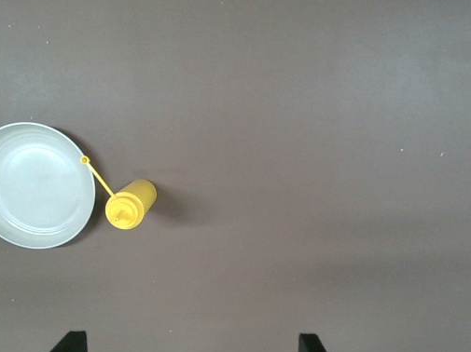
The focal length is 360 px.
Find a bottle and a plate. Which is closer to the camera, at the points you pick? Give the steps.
Bottle: at (131, 204), depth ≈ 43.9 cm
Plate: at (31, 185), depth ≈ 57.6 cm
Compare the depths: 43.9 < 57.6
Closer: bottle
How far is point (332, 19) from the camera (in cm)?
53.0
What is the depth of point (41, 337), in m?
0.638
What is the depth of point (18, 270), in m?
0.613
